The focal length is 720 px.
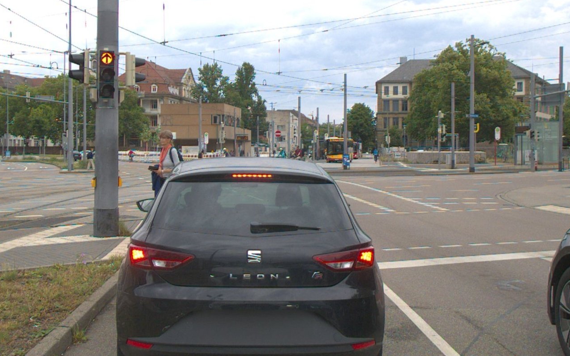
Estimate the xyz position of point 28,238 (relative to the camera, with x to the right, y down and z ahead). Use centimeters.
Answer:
(-459, 103, 1281)

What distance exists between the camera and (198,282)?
4.14 metres

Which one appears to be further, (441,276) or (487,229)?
(487,229)

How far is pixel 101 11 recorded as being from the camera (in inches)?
495

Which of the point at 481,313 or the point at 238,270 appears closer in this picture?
the point at 238,270

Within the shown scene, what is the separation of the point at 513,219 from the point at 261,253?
15347 millimetres

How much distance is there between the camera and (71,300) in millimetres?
6695

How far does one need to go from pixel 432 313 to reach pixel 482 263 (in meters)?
3.63

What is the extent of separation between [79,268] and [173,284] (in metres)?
4.76

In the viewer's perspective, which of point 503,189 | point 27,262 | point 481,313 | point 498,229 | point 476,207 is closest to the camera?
point 481,313

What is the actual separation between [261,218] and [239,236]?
23 centimetres

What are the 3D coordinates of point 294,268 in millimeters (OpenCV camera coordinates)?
(53, 496, 4181)

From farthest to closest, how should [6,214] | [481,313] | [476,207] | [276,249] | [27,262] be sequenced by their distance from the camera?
[476,207] > [6,214] > [27,262] > [481,313] > [276,249]

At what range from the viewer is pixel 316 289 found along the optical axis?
4197 mm

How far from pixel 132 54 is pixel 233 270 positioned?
372 inches

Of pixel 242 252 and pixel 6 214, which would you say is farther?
pixel 6 214

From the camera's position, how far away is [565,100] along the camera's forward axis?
53055 mm

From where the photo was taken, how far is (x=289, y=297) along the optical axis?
13.3 feet

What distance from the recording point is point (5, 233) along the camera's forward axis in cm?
1380

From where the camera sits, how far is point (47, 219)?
17.2 m

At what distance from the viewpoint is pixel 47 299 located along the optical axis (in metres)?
6.81

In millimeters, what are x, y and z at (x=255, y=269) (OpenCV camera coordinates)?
(-175, 502, 4175)

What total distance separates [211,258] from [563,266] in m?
3.05
